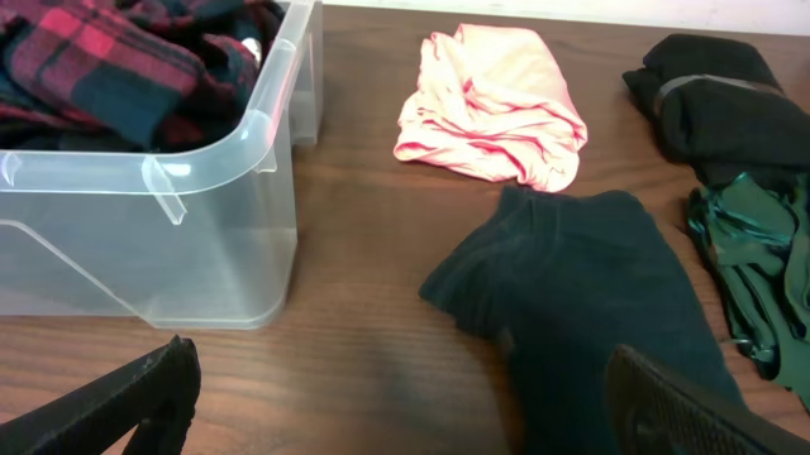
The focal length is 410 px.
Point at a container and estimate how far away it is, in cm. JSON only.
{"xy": [147, 235], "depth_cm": 15.6}
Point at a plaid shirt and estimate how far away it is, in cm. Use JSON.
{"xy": [130, 67], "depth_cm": 18.6}
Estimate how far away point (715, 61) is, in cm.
36.3
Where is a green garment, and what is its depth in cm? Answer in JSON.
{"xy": [749, 221], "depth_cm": 25.2}
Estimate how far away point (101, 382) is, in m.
0.070
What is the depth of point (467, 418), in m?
0.207
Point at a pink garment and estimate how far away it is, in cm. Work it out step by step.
Position in the image: (490, 121)
Endpoints: (417, 84), (584, 122)
Size in the image = sqrt((584 - 417)^2 + (122 - 84)^2) = 171 px
Real size ≈ 14.6 cm
Distance = focal length * real size / size in the image = 410 * 14.6 / 171 = 35.0 cm
